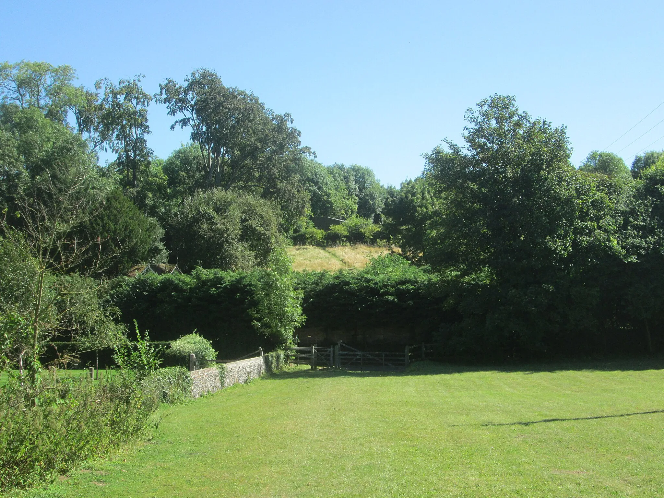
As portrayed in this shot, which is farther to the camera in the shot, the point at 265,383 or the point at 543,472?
the point at 265,383

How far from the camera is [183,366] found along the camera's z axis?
21734mm

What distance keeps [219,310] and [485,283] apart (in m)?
17.5

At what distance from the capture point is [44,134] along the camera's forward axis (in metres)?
46.7

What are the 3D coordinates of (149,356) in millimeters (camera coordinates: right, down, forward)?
(-4394, 2581, 12125)

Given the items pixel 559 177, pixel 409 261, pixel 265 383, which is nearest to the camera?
pixel 265 383

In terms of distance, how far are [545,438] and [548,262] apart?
18.1 meters

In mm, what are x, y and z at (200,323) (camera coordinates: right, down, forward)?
(-9110, 5178, 34875)

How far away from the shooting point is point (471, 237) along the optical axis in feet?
88.8

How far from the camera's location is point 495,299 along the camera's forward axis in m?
26.2

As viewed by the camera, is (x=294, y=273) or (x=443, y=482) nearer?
(x=443, y=482)

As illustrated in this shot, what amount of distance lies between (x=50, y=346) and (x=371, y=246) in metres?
41.6

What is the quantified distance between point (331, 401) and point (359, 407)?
153cm

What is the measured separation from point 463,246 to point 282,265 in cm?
1009

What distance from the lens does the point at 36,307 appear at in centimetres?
974

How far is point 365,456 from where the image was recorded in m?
8.58

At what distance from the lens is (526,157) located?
86.6 feet

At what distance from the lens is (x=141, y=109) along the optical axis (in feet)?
177

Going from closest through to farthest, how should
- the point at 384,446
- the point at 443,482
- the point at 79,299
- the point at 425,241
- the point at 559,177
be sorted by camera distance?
1. the point at 443,482
2. the point at 384,446
3. the point at 79,299
4. the point at 559,177
5. the point at 425,241

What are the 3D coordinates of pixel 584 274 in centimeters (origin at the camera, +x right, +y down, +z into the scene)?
(1335, 133, 2662)

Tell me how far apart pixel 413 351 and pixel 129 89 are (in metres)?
42.4

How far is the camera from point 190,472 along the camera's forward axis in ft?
26.3
